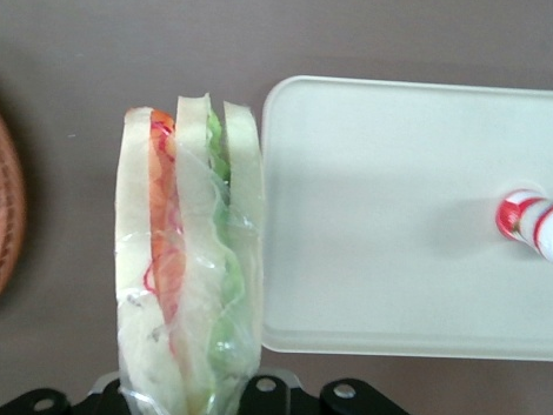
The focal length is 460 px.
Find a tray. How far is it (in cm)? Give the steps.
Location: (387, 256)
Edges: (427, 356), (437, 84)
Size in pixels = √((437 − 427)² + (356 − 84)²) = 272 px
Physical size ≈ 26.9 cm
Distance = focal length × physical size ÷ size in pixels = 460 × 26.9 ÷ 272 = 45.5 cm
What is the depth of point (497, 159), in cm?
42.1
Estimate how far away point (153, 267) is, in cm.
12.1
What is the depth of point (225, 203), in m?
0.14
